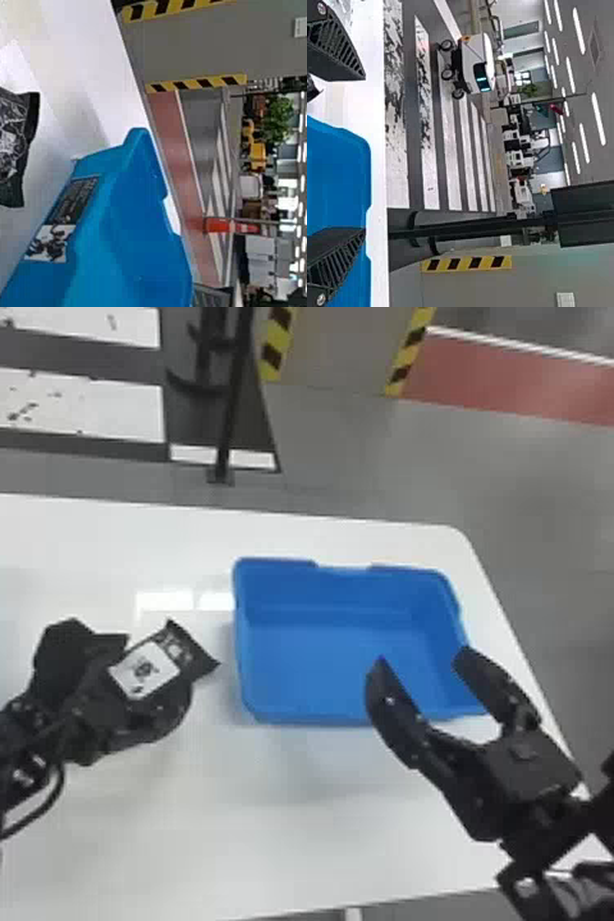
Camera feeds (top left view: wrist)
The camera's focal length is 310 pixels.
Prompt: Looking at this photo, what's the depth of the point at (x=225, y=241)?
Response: ~602.9 cm

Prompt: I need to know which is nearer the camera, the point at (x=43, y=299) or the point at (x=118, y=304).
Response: the point at (x=43, y=299)

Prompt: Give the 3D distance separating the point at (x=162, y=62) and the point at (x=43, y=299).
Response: ~236.5 cm

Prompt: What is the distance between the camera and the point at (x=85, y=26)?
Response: ~36.2 cm

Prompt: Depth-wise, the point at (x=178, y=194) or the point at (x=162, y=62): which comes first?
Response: the point at (x=162, y=62)

